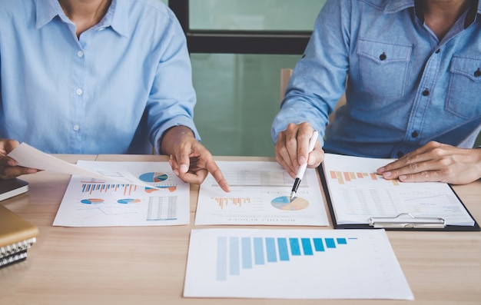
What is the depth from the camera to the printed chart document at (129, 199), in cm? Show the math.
Edge pixels: (63, 194), (189, 193)
Physical size across the line of sight ≈ 27.3 cm
Size in the image = √((189 − 63)² + (194 − 193)²) = 126 px
Focal length ≈ 510 px
Depth = focal length × physical size / size in the image = 510 × 27.3 / 126 = 110.5 cm
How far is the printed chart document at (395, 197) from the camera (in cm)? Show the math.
Edge pixels: (320, 166), (476, 223)
Physical size across the line of sight ≈ 37.0 cm
Size in the image = √((476 − 320)² + (223 − 166)²) = 166 px
Depth = focal length × physical size / size in the image = 510 × 37.0 / 166 = 113.7 cm
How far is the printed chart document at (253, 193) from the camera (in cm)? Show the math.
Edge pixels: (198, 194), (322, 194)
Physical size across the line of sight ≈ 27.4 cm
Size in the image = 322 − 198 = 124 px
Depth = focal length × physical size / size in the image = 510 × 27.4 / 124 = 112.7 cm
